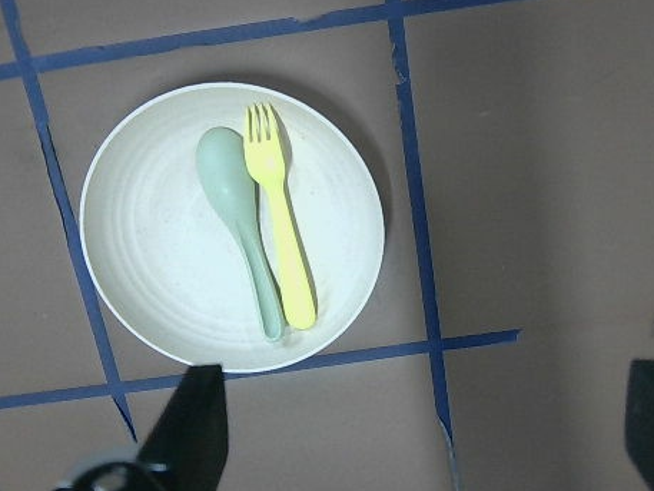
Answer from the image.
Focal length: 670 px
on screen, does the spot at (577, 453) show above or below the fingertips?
The spot at (577, 453) appears below the fingertips in the photo.

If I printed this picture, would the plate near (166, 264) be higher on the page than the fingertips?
Yes.

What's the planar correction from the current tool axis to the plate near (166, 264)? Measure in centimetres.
Go 16.5 cm to the left and 5.7 cm down.

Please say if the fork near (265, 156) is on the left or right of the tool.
Left, no doubt.

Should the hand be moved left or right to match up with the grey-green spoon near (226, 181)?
Should be left.

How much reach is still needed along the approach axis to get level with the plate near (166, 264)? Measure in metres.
0.301 m in the pointing direction.

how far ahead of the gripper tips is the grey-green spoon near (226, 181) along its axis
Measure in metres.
About 0.280 m along the axis.

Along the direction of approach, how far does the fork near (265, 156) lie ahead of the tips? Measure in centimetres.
Approx. 27.5 cm.

